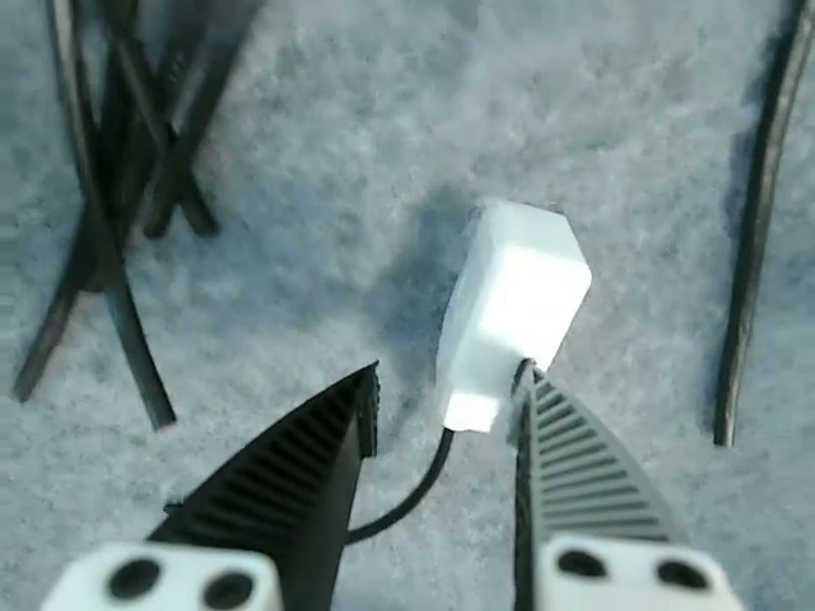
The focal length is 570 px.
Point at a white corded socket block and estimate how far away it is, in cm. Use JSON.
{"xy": [525, 279], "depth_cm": 12.7}
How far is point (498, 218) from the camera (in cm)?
13.6
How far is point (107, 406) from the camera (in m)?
0.166
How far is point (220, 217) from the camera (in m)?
0.142
